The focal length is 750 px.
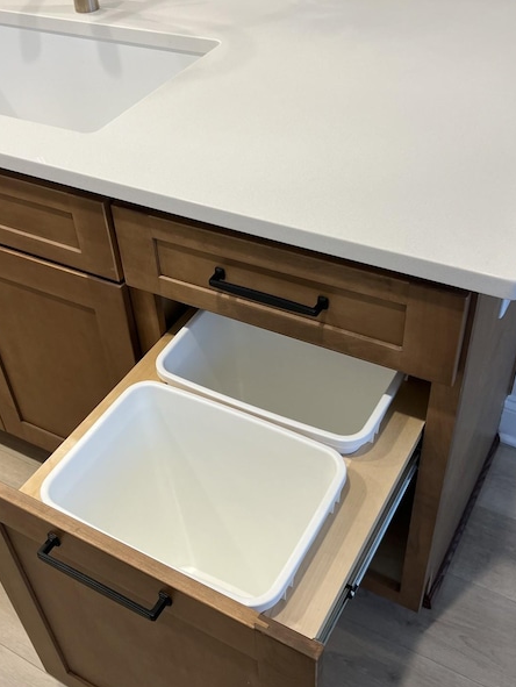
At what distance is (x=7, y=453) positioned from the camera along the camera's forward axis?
1.75 m

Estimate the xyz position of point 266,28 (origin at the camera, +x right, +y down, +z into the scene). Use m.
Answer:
(0.01, -0.55, 1.33)

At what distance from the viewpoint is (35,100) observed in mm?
1582

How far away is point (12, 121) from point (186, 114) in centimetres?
27

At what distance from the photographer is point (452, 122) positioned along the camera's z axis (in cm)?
103

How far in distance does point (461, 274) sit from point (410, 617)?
844 millimetres

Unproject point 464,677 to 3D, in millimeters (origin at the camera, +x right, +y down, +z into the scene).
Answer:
(358, 581, 1337)

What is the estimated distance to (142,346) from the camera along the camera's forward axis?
4.09 ft

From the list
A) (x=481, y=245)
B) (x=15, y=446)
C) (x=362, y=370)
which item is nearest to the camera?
(x=481, y=245)

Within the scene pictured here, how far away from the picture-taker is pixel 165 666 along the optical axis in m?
0.94

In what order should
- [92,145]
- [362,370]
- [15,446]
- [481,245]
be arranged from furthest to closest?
[15,446], [362,370], [92,145], [481,245]

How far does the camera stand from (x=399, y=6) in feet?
4.49

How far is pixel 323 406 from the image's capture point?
1.32 metres

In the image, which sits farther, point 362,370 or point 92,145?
point 362,370

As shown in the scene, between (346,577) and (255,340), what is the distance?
54 cm

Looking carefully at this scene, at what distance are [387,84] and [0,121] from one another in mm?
588

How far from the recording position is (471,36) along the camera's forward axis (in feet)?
4.10

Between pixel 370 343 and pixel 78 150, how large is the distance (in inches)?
19.1

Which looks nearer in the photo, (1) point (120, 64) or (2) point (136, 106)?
(2) point (136, 106)

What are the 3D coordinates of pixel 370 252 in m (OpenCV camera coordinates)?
(0.13, -0.10, 0.85)

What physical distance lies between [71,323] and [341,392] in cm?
48

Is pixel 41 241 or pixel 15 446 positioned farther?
pixel 15 446

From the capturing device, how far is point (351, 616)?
142 centimetres
